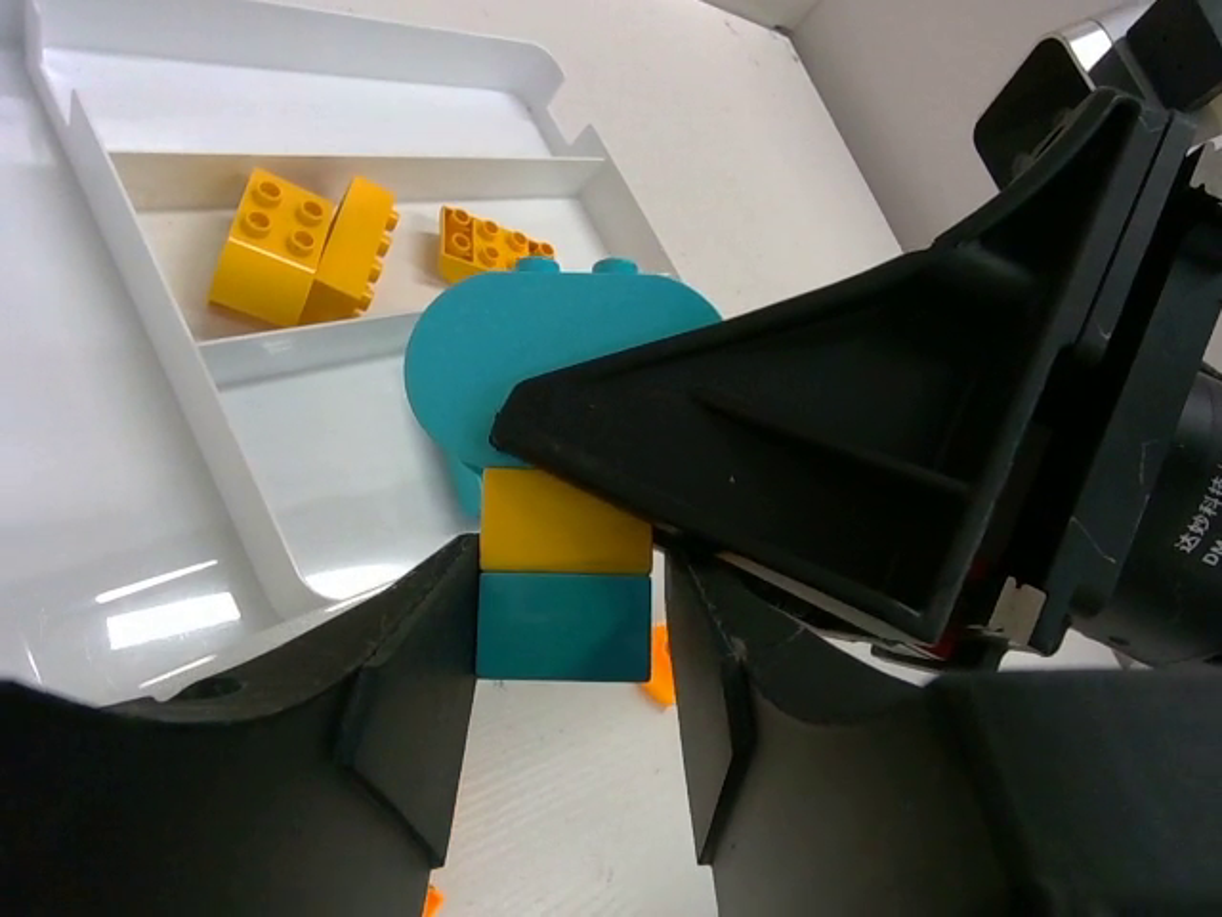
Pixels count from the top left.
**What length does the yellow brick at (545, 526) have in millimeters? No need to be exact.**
31

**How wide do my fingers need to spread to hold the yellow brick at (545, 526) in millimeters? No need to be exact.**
16

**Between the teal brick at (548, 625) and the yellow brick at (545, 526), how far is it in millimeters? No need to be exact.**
18

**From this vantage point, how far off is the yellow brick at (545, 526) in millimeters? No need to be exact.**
138

